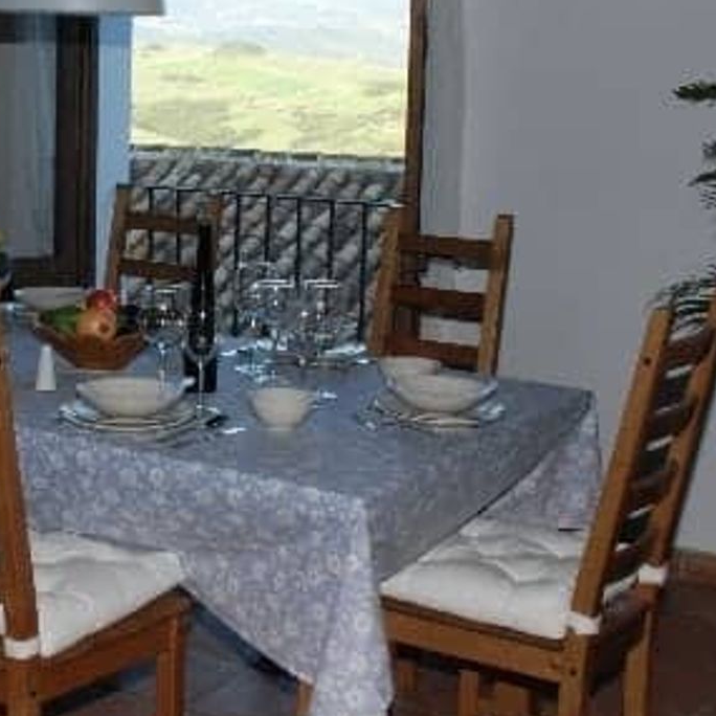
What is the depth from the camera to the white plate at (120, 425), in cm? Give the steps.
Edges: (57, 417), (201, 422)
Physical size across the view ≈ 25.3 cm
Apparent size = √((201 − 57)² + (422 − 417)²) = 144 px
Focal length ≈ 1700 px
Distance from the camera = focal length × physical size / apparent size = 1700 × 25.3 / 144 = 298.7 cm
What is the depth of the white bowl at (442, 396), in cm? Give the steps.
Edges: (389, 389), (495, 389)
Physical size across the view ≈ 19.8 cm
Apparent size = 495 − 389 = 106 px
Distance from the camera = focal length × physical size / apparent size = 1700 × 19.8 / 106 = 317.5 cm
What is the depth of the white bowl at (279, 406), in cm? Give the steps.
Edges: (249, 401), (315, 401)
Physical size across the view ≈ 11.6 cm
Apparent size = 315 − 249 = 66 px
Distance from the camera = focal length × physical size / apparent size = 1700 × 11.6 / 66 = 298.8 cm
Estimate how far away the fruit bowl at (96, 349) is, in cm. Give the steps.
Edges: (34, 334), (146, 345)
Physical size across the view ≈ 22.6 cm
Apparent size = √((146 − 34)² + (345 − 334)²) = 113 px
Distance from the camera = focal length × physical size / apparent size = 1700 × 22.6 / 113 = 340.0 cm
